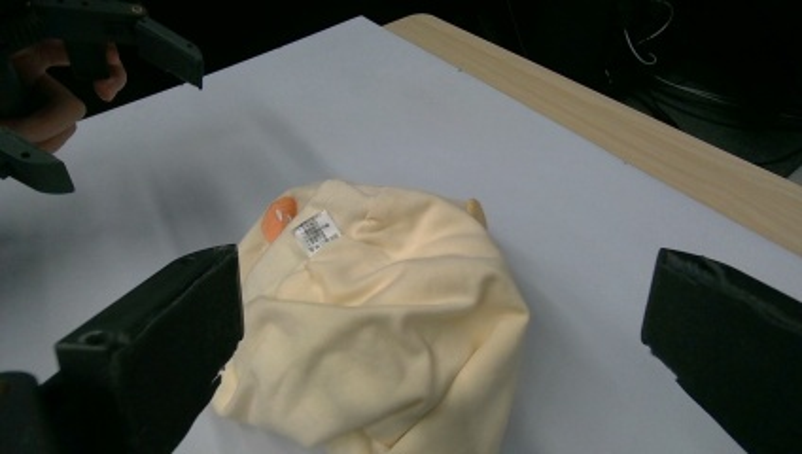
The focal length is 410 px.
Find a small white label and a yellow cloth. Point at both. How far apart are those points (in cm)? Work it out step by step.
Small white label: pixel (316, 231), depth ≈ 19.8 cm
Yellow cloth: pixel (371, 369), depth ≈ 15.7 cm
Difference in the image plane ≈ 6.0 cm
Depth difference = 19.8 - 15.7 = 4.1 cm
Distance = √(difference in the image plane² + depth difference²) = √(6.0² + 4.1²) = 7.3 cm
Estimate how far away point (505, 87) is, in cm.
44.4
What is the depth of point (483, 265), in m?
0.176
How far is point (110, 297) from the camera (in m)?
0.285
